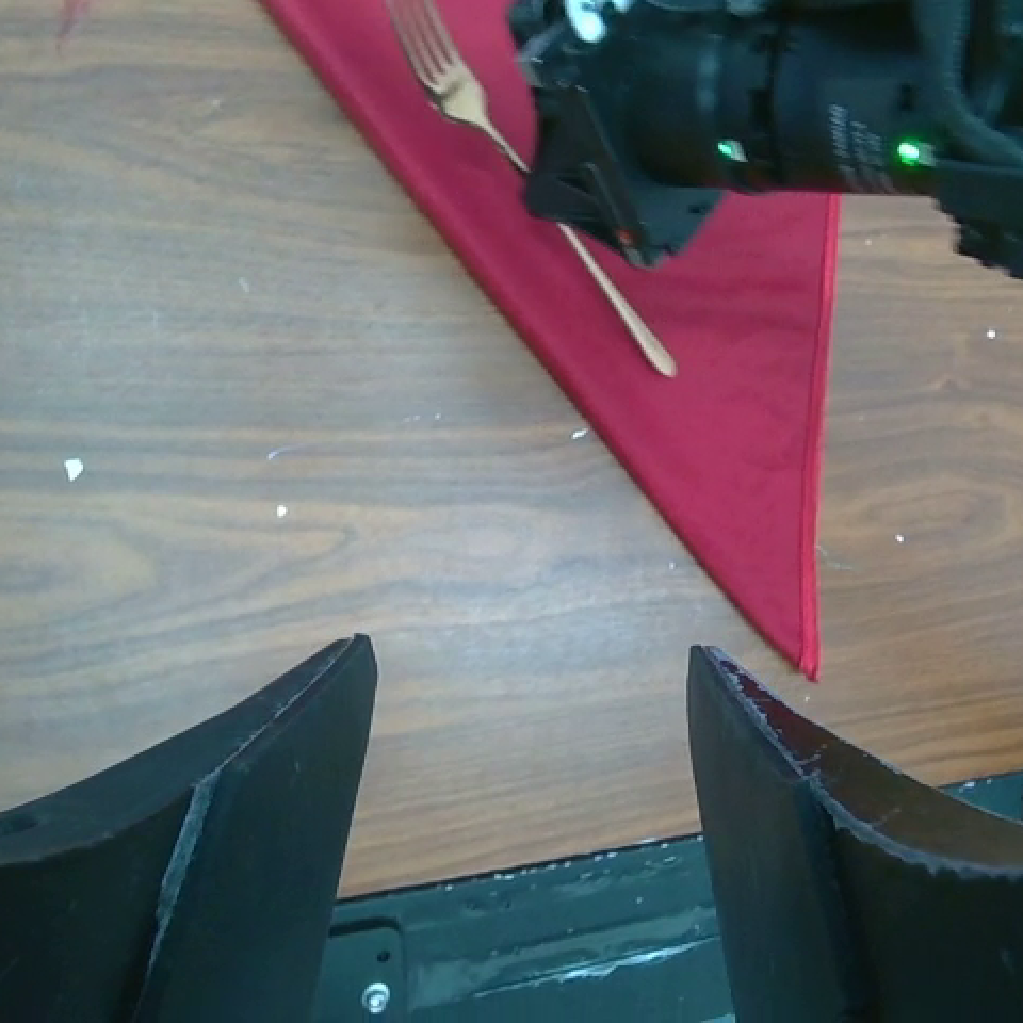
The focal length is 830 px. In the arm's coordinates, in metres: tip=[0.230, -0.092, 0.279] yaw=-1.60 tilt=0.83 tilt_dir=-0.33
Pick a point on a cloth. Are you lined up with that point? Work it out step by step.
Cloth: pixel (719, 442)
Spot straight below the gripper: (382, 536)
Gap right in the image ≈ 0.181 m
Gap up in the image ≈ 0.047 m
Image right, in the arm's axes = (cos(yaw), sin(yaw)) = (cos(-1.60), sin(-1.60)) = (-0.029, -1.000)
Image up, in the arm's axes = (-sin(yaw), cos(yaw)) = (1.000, -0.029)
Move = gap right × image right + gap up × image up = 0.181 × (-0.029, -1.000) + 0.047 × (1.000, -0.029) = (0.042, -0.182) m
New position = tip + move = (0.230, -0.092) + (0.042, -0.182) = (0.272, -0.274) m
Length of the move = √(0.042² + (-0.182)²) = 0.187 m
Lined up (within 0.02 m)? 0.187 ≥ 0.02, so no
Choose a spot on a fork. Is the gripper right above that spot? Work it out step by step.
Fork: pixel (435, 58)
Spot straight below the gripper: (382, 536)
Gap right in the image ≈ 0.019 m
Gap up in the image ≈ 0.207 m
Image right, in the arm's axes = (cos(yaw), sin(yaw)) = (cos(-1.60), sin(-1.60)) = (-0.029, -1.000)
Image up, in the arm's axes = (-sin(yaw), cos(yaw)) = (1.000, -0.029)
Move = gap right × image right + gap up × image up = 0.019 × (-0.029, -1.000) + 0.207 × (1.000, -0.029) = (0.206, -0.025) m
New position = tip + move = (0.230, -0.092) + (0.206, -0.025) = (0.436, -0.117) m
Length of the move = √(0.206² + (-0.025)²) = 0.208 m
Lined up (within 0.02 m)? 0.208 ≥ 0.02, so no
